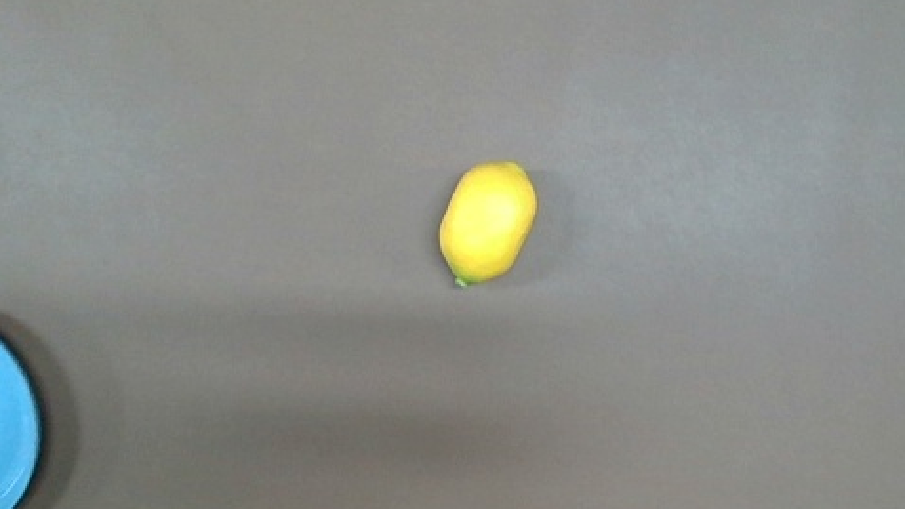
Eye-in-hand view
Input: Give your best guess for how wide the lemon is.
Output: 55 mm.
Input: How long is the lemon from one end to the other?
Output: 93 mm.
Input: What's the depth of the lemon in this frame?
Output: 477 mm.
